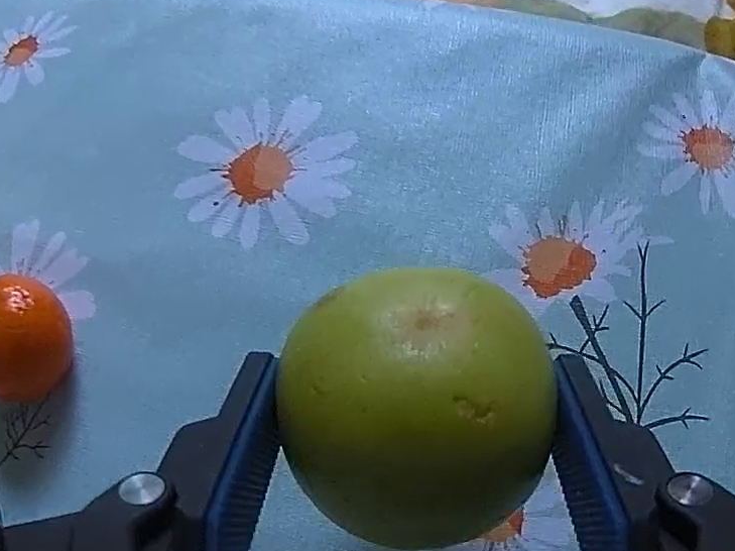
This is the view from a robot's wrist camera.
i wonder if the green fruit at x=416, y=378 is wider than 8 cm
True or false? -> False
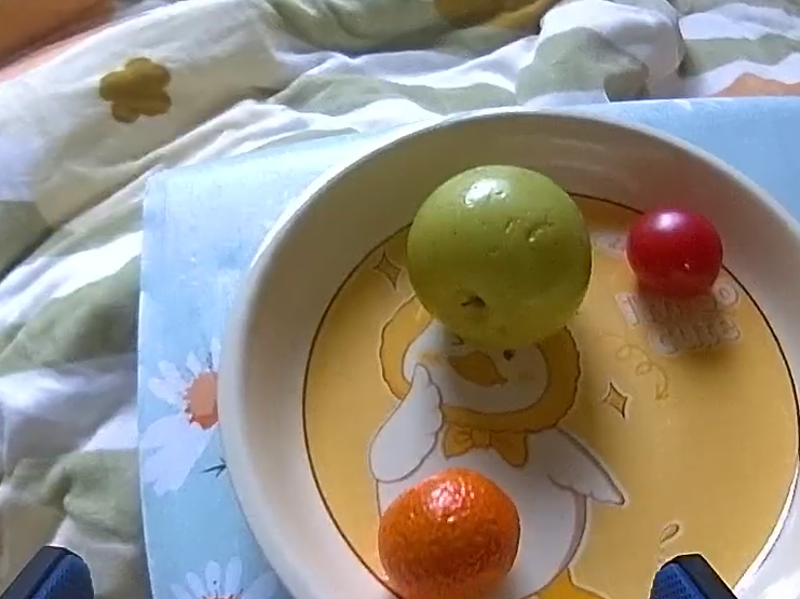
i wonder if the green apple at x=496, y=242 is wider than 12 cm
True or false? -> False
